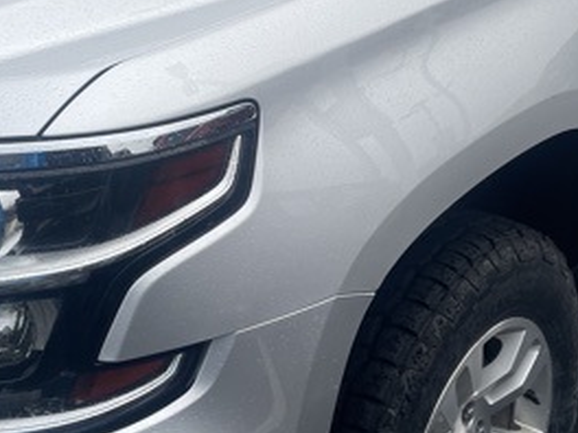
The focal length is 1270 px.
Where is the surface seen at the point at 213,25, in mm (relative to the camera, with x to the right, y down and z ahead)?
(-98, -250, 1653)

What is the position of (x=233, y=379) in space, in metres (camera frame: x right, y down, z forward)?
(-0.07, 0.20, 1.56)

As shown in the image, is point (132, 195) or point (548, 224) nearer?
point (132, 195)

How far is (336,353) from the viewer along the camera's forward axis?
66.4 inches

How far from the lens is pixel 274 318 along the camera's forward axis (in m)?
1.58

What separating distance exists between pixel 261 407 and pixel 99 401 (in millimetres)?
203

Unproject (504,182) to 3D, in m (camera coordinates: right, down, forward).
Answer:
(0.40, -0.06, 2.36)

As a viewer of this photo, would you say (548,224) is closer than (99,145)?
No

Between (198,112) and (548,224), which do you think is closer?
(198,112)

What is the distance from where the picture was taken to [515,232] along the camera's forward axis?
217cm

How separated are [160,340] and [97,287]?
96mm

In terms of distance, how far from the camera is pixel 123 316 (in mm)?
1491

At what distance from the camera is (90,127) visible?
1476mm

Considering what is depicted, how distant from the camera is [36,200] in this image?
4.85ft

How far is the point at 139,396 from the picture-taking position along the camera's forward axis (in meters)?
1.52

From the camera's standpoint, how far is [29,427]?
148 centimetres

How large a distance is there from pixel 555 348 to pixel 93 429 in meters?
1.14

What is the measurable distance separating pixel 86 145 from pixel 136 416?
0.32m

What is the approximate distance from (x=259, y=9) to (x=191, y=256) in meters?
0.39

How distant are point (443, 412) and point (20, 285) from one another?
0.86 m

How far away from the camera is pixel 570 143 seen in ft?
7.80
